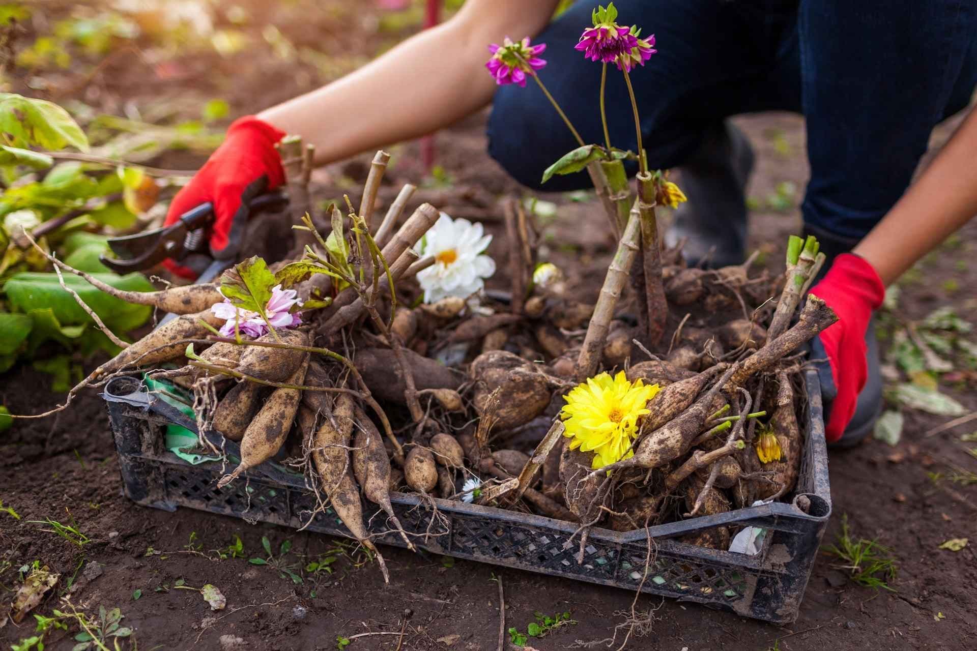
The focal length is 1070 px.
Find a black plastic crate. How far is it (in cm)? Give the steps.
Position in the image: (503, 527)
Edge pixels: (122, 464), (811, 561)
Apparent size = sqrt((811 - 122)^2 + (561 - 464)^2) = 696 px
Physical size: about 52.9 cm
Depth = focal length * physical size / apparent size = 1070 * 52.9 / 696 = 81.3 cm
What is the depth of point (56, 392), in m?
0.979
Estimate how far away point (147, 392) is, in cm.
80.7
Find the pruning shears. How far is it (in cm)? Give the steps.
Position in the image: (179, 237)
Edge pixels: (103, 263), (286, 198)
Apparent size = sqrt((286 - 103)^2 + (263 - 198)^2) = 194 px
Physical size: about 17.1 cm
Depth = focal length * physical size / apparent size = 1070 * 17.1 / 194 = 94.3 cm
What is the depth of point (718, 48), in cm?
109.9
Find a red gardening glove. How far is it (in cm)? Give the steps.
Position in the image: (848, 333)
Edge pixels: (838, 438), (854, 255)
Apparent size = sqrt((854 - 838)^2 + (438 - 255)^2) = 184 px
Physical size: about 15.9 cm
Depth = focal length * physical size / apparent size = 1070 * 15.9 / 184 = 92.5 cm
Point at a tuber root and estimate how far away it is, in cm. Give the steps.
Position in the image: (374, 468)
Edge pixels: (354, 407), (411, 550)
Apparent size = sqrt((411 - 354)^2 + (550 - 407)^2) = 154 px
Physical size: about 11.7 cm
Depth = focal length * physical size / apparent size = 1070 * 11.7 / 154 = 81.3 cm
